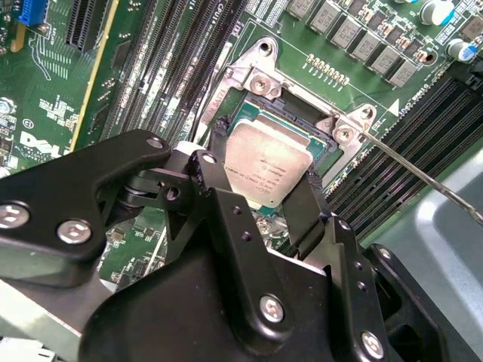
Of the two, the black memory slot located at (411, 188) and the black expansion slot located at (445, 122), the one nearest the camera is the black expansion slot.
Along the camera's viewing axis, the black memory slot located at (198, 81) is 13 cm out.
